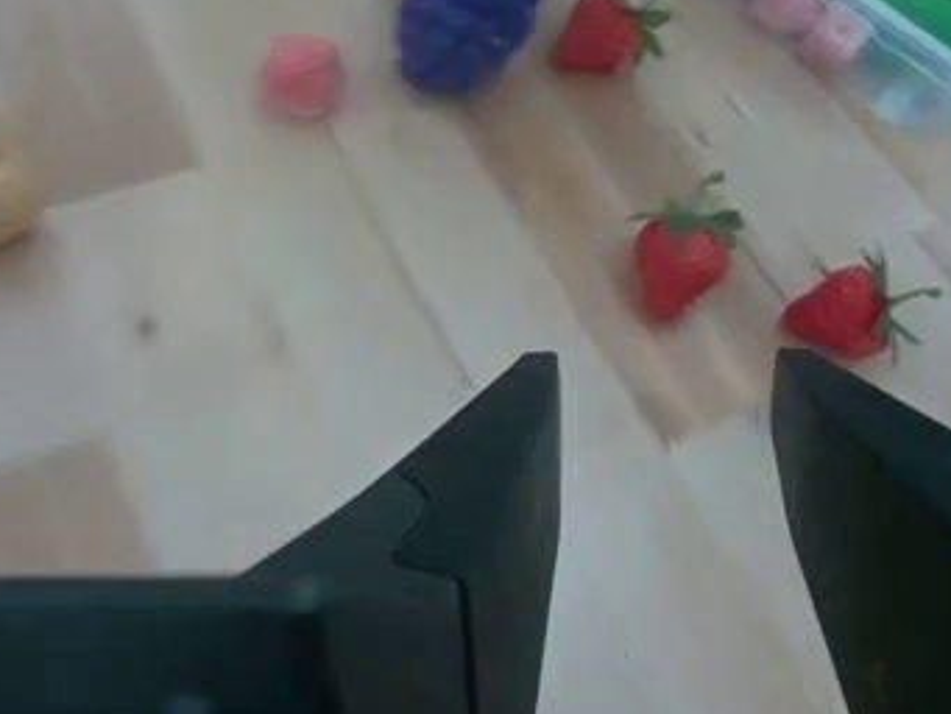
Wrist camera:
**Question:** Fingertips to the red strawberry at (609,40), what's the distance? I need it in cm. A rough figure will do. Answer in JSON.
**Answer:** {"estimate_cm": 26}

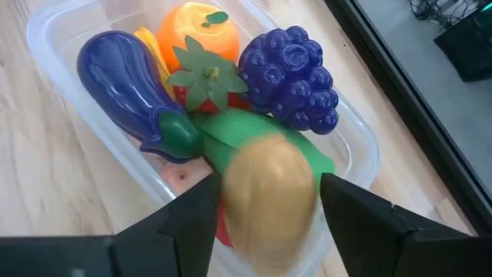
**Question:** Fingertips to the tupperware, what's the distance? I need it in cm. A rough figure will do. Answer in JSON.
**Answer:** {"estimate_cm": 18}

